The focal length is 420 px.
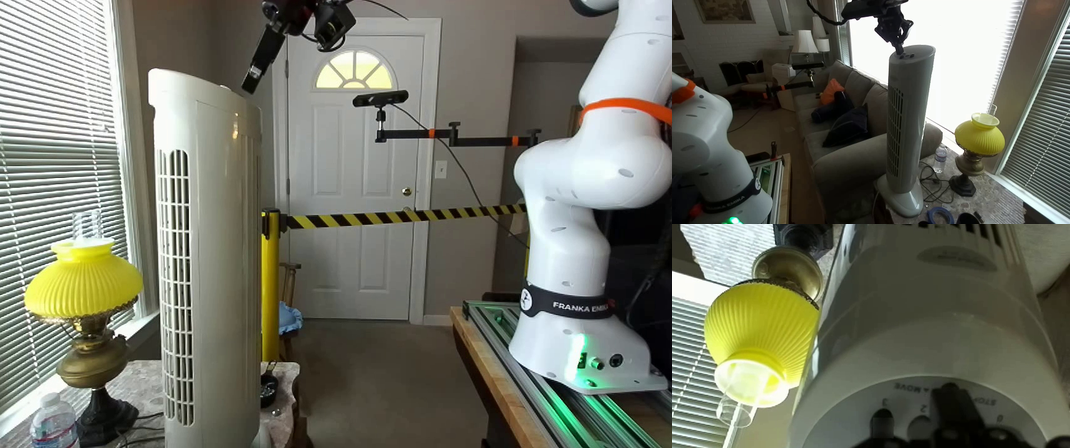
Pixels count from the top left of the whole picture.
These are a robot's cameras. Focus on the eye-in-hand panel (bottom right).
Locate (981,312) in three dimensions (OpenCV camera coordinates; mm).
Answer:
(47, -10, 180)

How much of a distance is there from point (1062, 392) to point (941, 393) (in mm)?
67

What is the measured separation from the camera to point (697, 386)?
971mm

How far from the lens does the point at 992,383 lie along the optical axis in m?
0.18

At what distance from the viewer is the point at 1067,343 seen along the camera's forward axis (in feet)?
2.72

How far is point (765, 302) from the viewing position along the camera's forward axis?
634 mm

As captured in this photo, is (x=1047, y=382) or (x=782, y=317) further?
(x=782, y=317)

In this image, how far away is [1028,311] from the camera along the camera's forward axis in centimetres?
20.2

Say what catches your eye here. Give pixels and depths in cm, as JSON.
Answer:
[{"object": "air cooler", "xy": [932, 303], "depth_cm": 18.2}, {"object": "buttons", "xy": [883, 424], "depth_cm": 19.4}]

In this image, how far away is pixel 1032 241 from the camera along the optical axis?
0.77 m

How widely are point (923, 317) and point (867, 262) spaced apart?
0.06 metres

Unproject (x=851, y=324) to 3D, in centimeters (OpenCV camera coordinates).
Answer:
(-0.9, -0.5, 19.5)

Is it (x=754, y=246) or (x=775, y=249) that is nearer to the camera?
(x=775, y=249)

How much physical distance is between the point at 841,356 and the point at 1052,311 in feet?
2.52

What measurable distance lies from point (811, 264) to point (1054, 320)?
0.49 meters

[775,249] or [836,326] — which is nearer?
[836,326]

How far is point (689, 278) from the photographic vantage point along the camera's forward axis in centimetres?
111.3

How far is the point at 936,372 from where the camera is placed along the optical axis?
18.2 cm
